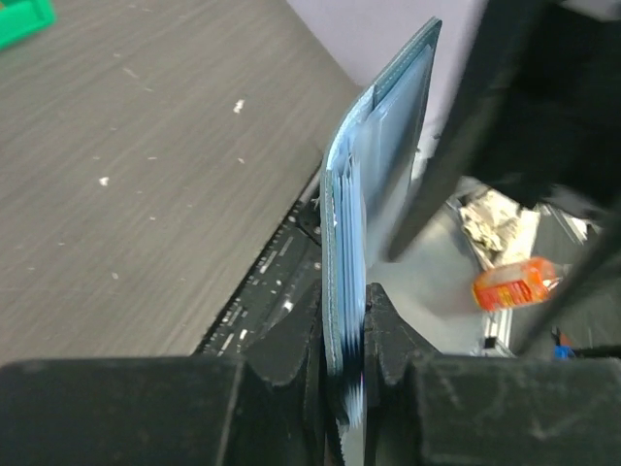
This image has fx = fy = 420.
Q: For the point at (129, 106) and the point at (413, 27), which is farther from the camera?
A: The point at (413, 27).
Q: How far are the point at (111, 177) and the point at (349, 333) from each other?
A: 45.4 cm.
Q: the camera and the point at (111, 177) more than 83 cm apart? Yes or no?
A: No.
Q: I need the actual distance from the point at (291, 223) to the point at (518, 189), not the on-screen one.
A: 44.6 cm.
